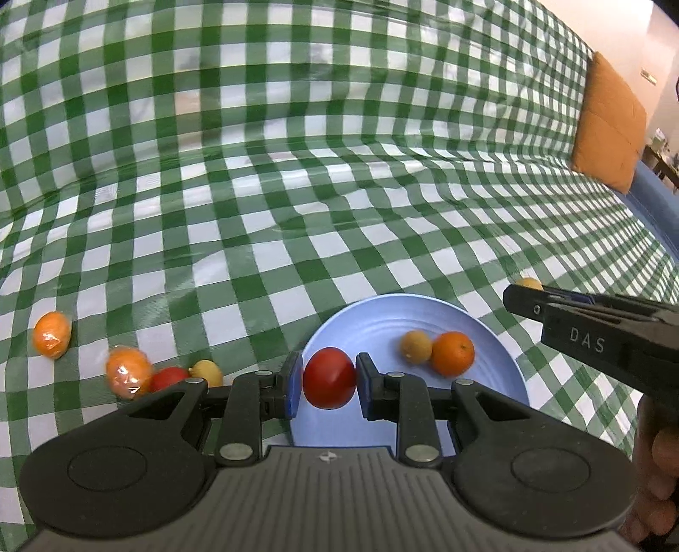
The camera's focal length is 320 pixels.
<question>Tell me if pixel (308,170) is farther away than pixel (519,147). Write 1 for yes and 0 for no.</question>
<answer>0</answer>
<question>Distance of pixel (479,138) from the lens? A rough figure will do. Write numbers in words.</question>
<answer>Fifty-four centimetres</answer>
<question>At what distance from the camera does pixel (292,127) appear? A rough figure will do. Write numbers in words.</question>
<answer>Forty-one centimetres</answer>
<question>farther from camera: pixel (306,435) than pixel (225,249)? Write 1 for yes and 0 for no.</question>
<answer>0</answer>
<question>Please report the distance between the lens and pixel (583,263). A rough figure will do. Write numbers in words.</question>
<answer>Forty-one centimetres</answer>
